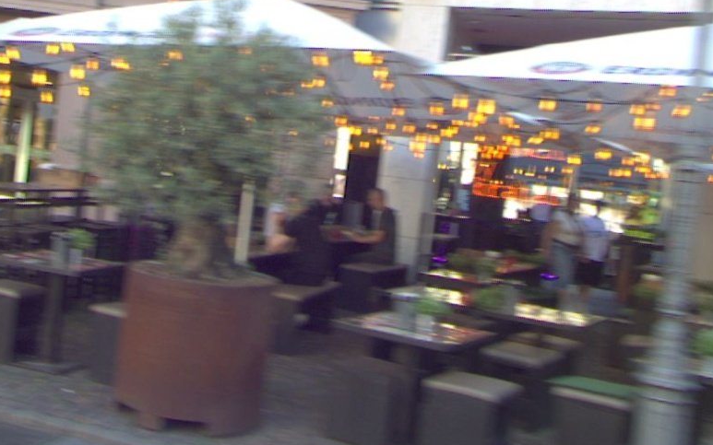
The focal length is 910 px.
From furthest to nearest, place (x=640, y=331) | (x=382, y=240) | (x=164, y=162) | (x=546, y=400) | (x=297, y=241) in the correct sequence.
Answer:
1. (x=382, y=240)
2. (x=640, y=331)
3. (x=297, y=241)
4. (x=546, y=400)
5. (x=164, y=162)

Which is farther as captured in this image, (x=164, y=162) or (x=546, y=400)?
(x=546, y=400)

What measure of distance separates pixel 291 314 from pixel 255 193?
281 centimetres

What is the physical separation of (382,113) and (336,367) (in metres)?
2.72

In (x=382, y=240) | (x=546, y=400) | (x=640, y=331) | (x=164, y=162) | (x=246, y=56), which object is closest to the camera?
(x=246, y=56)

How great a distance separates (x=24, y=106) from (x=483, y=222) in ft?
35.0

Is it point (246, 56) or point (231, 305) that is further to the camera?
point (231, 305)

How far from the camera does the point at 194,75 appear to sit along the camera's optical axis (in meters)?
4.77

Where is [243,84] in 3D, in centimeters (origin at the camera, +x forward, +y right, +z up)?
(472, -60, 70)

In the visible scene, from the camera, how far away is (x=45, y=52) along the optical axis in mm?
7590

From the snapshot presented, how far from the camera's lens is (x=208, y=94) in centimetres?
471

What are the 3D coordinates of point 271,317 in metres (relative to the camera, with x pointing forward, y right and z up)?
(5.69, -0.54, -0.57)

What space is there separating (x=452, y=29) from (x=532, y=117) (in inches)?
253

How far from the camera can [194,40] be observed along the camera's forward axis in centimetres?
489

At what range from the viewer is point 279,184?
5.20 meters

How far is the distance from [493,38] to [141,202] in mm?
12180

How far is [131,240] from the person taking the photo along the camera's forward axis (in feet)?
31.1

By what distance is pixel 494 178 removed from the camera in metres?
19.7

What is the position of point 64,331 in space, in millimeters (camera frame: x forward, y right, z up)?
(7428, -2451, -880)

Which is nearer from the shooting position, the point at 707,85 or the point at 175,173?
the point at 707,85

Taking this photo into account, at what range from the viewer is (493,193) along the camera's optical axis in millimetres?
19690

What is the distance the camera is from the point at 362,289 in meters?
10.8

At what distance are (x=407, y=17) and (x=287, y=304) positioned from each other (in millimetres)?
7394
